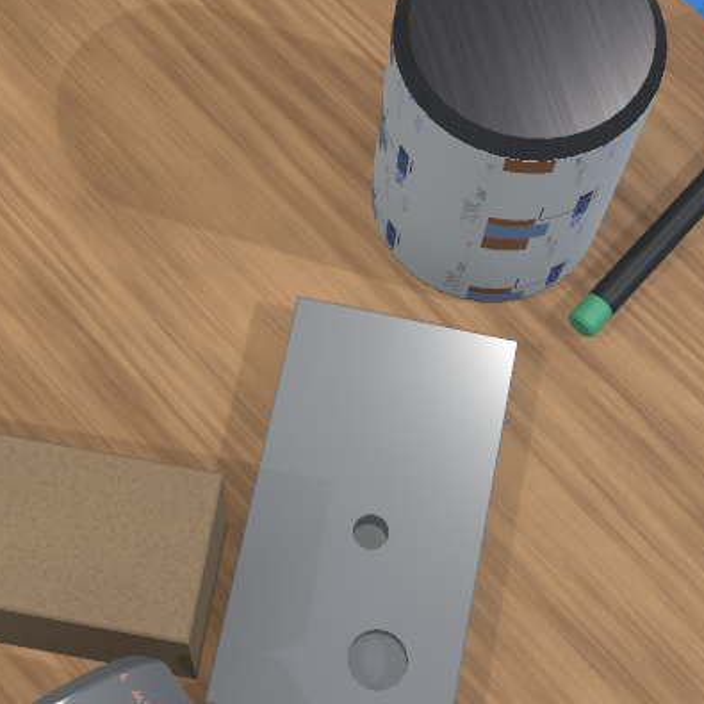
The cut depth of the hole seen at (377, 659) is 6 millimetres.
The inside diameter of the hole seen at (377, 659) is 17 millimetres.
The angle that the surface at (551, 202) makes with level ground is 90 deg.
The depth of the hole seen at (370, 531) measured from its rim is 12 millimetres.
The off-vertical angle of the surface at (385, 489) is 90 deg.
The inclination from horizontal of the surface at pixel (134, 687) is 49 deg.
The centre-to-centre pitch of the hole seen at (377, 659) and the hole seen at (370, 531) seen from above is 37 millimetres.
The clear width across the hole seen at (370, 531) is 11 millimetres.
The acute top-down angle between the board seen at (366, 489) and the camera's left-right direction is 79 deg.
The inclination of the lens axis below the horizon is 70 deg.
